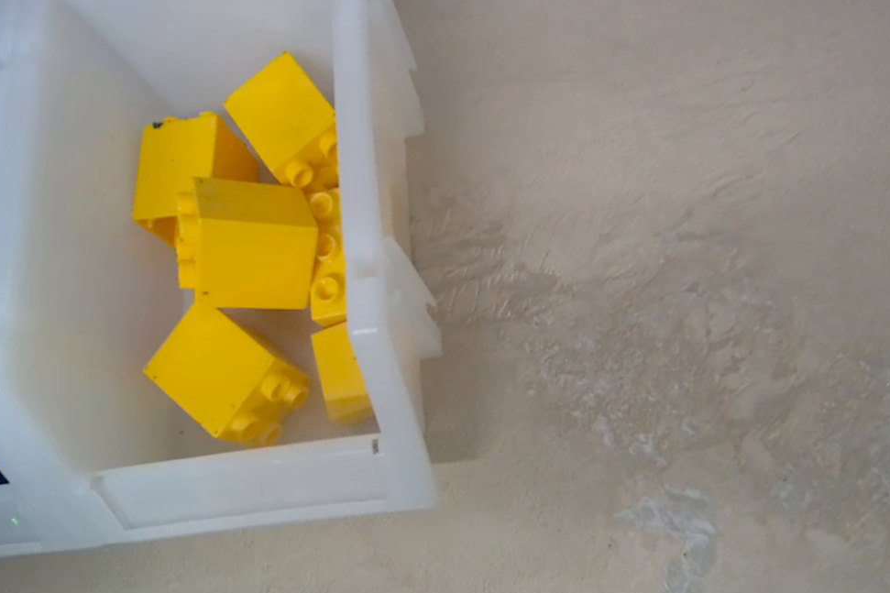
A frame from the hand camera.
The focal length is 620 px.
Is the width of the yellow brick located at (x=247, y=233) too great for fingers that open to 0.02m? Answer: yes
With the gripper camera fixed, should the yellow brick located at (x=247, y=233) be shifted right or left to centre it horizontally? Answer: right
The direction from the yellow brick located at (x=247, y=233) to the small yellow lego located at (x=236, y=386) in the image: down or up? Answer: down
